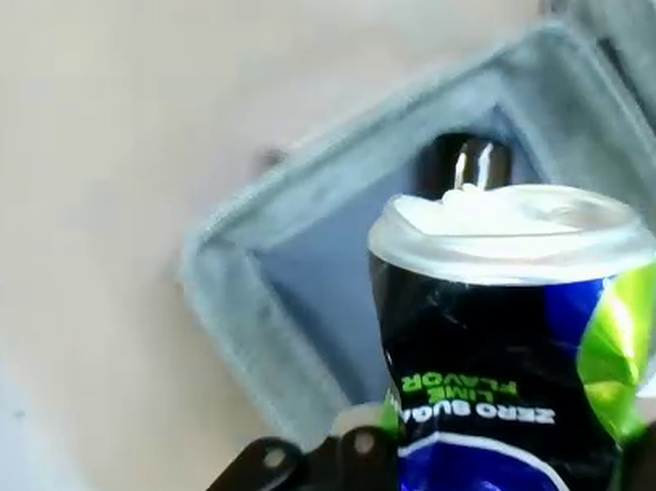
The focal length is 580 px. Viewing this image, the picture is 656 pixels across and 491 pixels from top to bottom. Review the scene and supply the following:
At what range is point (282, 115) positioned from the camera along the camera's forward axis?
37.7 centimetres

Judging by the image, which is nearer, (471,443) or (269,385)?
(471,443)

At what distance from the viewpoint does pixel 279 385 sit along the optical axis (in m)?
0.302

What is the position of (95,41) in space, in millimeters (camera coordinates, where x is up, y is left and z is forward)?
(135, 160, 358)

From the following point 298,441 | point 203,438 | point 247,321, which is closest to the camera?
point 298,441

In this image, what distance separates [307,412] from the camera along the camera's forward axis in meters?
0.313

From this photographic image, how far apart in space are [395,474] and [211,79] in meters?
0.323

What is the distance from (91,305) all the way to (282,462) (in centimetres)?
28.3

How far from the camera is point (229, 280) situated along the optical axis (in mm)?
330

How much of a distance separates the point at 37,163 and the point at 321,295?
0.674 feet

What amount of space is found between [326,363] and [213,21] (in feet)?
0.785

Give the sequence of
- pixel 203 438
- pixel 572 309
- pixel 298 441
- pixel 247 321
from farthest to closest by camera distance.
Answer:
1. pixel 203 438
2. pixel 247 321
3. pixel 298 441
4. pixel 572 309

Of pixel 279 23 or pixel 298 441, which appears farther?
pixel 279 23

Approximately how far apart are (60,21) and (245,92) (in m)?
0.143

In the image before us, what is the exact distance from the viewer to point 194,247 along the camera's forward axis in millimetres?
277

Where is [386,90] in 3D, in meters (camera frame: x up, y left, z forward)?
(0.106, -0.039, 0.389)

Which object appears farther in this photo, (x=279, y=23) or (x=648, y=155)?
(x=279, y=23)

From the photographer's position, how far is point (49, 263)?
34.7cm

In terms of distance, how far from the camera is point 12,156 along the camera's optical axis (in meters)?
0.345

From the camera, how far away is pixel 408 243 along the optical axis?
104mm

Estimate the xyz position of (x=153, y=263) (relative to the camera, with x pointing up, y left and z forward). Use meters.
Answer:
(-0.012, 0.110, 0.359)

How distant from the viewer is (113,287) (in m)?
0.354

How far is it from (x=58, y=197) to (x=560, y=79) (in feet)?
1.122
